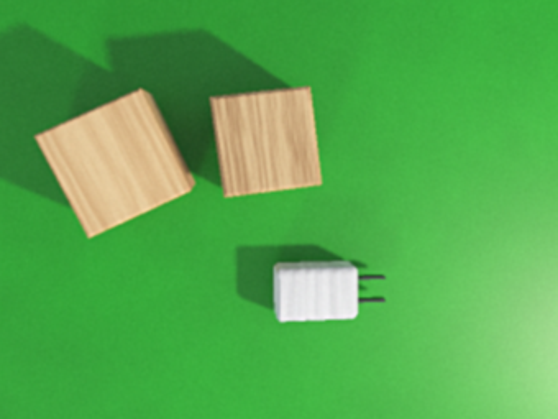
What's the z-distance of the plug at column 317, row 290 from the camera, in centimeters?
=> 35.5 cm
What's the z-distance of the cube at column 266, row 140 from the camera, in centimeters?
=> 31.9 cm
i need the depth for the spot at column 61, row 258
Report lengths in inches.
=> 14.4 in
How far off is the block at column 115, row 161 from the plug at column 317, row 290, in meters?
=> 0.122 m
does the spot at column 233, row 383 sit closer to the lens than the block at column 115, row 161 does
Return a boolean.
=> false
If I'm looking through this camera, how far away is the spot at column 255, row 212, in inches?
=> 14.6 in
